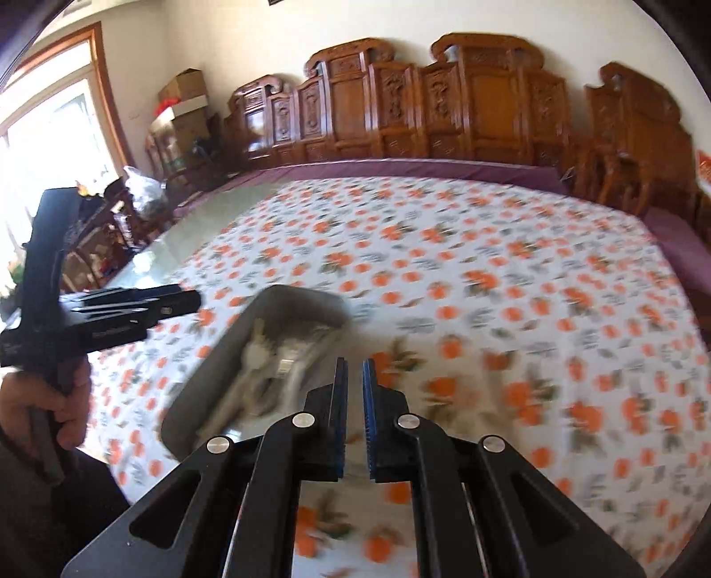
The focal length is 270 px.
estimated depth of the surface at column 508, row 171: 0.872 meters
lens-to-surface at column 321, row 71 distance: 1.085 meters
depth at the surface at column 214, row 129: 1.587 meters
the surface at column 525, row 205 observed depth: 0.444 meters
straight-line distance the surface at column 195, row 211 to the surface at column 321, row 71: 1.025 meters
